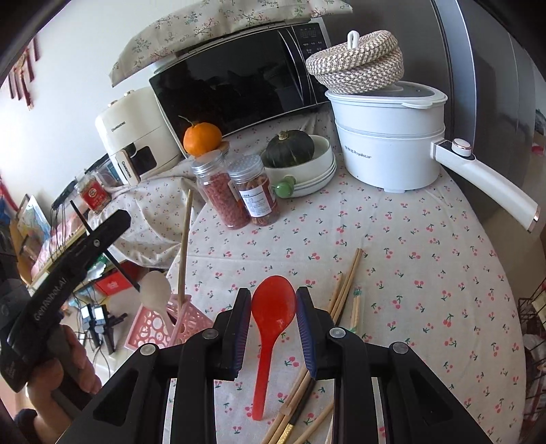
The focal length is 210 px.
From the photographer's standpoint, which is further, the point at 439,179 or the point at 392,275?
the point at 439,179

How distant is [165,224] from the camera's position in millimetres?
608

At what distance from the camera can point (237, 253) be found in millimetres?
358

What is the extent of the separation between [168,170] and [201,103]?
22.6cm

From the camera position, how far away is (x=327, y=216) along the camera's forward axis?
353 mm

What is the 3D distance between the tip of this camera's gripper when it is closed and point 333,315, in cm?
13.4

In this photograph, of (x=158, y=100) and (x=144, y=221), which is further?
(x=144, y=221)

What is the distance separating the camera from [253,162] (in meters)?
0.31

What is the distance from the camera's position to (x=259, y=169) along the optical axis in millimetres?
314

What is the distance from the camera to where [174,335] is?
165mm

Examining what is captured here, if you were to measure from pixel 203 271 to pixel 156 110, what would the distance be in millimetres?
509

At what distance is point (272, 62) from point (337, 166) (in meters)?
0.31

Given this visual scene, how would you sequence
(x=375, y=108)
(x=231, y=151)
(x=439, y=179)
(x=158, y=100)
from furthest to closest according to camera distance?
(x=231, y=151)
(x=158, y=100)
(x=439, y=179)
(x=375, y=108)

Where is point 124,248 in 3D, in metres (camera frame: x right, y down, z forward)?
(-0.527, 0.027, 0.603)

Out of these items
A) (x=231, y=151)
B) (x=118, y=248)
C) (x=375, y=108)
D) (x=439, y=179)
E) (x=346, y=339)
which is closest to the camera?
(x=346, y=339)

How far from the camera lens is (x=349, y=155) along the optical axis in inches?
13.91

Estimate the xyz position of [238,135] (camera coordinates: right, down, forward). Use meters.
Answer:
(-0.099, -0.287, 0.518)

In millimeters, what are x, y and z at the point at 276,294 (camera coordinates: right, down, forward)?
(1, 31, 116)

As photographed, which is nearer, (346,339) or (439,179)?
(346,339)

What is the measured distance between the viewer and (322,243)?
0.32 m

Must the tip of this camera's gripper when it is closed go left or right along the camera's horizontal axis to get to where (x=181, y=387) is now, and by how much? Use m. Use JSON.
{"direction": "left", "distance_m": 0.029}

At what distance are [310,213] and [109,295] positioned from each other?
116.3cm

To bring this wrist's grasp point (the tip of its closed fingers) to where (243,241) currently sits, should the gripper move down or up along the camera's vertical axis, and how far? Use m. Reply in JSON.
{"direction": "up", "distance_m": 0.035}

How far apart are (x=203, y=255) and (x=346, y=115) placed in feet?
1.17

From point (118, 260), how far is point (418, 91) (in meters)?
1.01

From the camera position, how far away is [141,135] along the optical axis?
18.19 inches

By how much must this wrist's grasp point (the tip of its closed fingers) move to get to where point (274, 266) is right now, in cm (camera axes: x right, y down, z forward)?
(-0.2, 0.3, 18.8)
